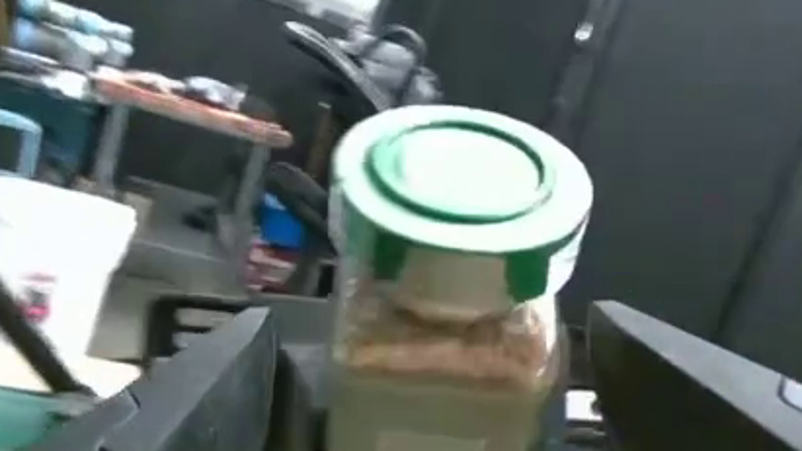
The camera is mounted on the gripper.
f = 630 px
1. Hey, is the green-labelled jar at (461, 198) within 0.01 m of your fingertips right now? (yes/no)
No
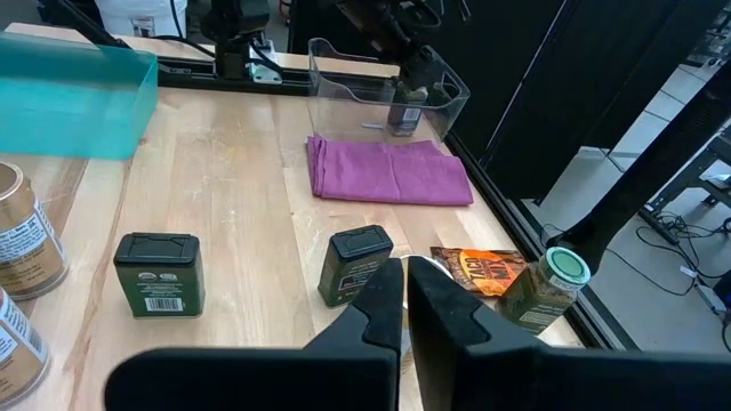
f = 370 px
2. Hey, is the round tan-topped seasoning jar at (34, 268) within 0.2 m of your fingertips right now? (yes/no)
No
